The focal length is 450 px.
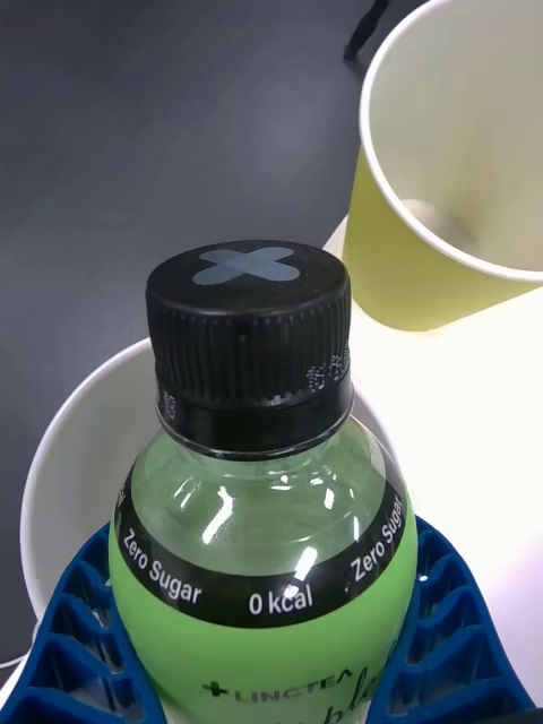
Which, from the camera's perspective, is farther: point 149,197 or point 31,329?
point 149,197

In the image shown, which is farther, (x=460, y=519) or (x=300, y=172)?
(x=300, y=172)

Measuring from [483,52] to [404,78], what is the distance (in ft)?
0.213

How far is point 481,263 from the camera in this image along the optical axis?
0.258 meters

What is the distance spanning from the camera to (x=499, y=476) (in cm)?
46.0

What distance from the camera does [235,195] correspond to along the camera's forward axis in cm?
130.2

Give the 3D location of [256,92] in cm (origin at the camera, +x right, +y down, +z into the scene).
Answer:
(-4.2, -83.8, 135.8)

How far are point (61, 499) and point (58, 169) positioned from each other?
1338 mm

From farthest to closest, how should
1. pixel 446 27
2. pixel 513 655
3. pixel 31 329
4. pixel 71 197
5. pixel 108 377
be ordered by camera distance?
1. pixel 71 197
2. pixel 31 329
3. pixel 513 655
4. pixel 446 27
5. pixel 108 377

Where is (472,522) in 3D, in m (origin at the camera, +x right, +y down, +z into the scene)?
(0.207, 0.162, 0.452)

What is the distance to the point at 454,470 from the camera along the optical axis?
46.1 cm

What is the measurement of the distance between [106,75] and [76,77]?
94mm

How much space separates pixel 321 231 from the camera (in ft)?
4.235

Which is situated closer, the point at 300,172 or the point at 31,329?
the point at 31,329

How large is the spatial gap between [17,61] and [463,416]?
166.1 cm

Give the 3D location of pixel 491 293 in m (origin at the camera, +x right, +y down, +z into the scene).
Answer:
(0.148, -0.047, 0.296)

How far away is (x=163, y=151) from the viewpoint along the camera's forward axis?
4.331 feet

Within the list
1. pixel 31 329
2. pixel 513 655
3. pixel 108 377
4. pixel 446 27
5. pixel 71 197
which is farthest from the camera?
pixel 71 197

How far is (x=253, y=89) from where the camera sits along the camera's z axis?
1358mm

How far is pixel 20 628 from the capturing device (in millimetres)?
1050

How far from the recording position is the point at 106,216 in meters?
1.282

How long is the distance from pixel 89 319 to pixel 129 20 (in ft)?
3.206

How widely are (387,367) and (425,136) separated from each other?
8.84 inches
